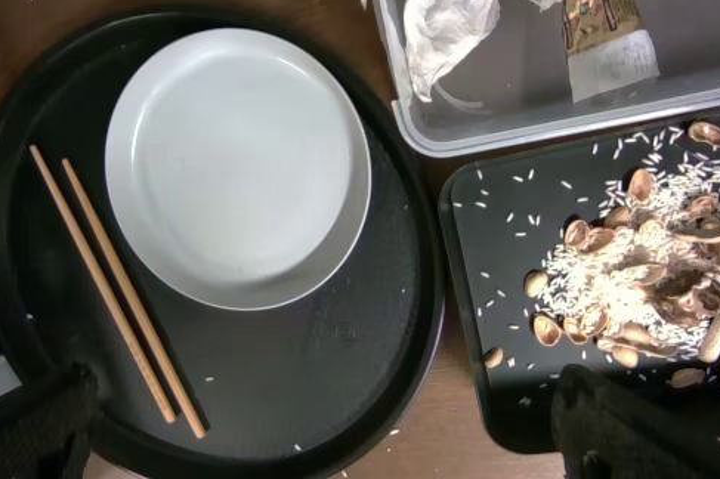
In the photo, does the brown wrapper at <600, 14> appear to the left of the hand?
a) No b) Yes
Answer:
a)
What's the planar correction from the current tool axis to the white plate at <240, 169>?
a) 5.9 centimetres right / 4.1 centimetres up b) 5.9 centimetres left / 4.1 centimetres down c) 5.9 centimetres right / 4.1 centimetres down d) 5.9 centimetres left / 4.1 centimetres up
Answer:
b)
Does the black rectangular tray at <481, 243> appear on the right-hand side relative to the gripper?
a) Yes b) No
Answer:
a)
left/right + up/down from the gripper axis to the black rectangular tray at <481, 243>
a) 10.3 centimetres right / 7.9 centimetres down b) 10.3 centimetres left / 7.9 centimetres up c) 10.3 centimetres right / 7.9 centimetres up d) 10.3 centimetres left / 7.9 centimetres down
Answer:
a)
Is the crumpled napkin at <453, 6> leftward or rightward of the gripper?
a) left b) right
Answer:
b)
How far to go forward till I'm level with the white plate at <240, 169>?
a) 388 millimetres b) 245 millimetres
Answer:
b)
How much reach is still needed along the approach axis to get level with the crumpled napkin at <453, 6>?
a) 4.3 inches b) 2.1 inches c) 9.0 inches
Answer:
c)
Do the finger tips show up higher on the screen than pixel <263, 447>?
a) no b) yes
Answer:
b)
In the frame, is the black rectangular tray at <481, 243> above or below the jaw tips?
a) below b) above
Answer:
b)
